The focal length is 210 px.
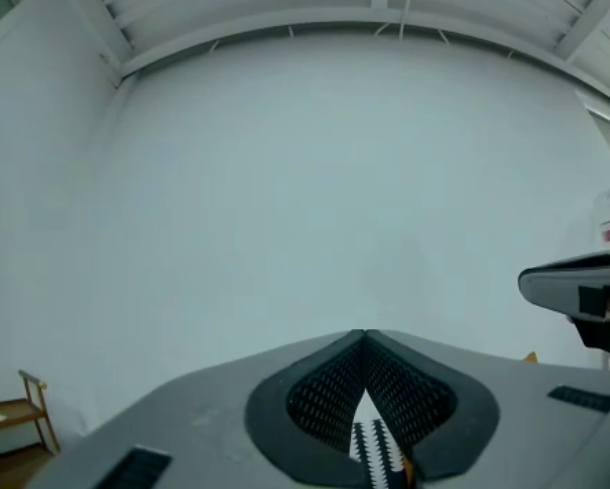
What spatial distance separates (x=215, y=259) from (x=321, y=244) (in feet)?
1.227

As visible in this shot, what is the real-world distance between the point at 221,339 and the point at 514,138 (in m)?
1.603

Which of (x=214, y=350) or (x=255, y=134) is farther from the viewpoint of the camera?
(x=255, y=134)

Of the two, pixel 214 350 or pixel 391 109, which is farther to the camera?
pixel 391 109

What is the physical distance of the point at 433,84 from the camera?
0.786m

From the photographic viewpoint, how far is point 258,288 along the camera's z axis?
0.689 metres

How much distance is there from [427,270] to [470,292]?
7.25 inches

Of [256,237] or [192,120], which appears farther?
[192,120]

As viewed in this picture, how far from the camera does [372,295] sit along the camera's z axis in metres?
0.630

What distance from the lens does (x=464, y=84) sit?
0.762 meters

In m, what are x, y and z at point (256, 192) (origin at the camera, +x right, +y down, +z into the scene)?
(-0.182, -0.191, 0.769)

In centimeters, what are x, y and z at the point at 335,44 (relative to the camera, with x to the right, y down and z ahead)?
(11.2, -120.8, 94.1)

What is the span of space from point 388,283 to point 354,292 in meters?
0.117

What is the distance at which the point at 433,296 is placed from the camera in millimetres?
594

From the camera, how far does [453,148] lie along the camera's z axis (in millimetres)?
694

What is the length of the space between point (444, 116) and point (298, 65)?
0.825 metres

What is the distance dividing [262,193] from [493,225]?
914 millimetres

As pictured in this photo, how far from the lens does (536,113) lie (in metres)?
0.647

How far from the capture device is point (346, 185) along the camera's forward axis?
725mm

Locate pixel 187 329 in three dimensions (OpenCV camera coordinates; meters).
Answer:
(-0.414, 0.294, 0.692)

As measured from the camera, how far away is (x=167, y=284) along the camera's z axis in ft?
2.431
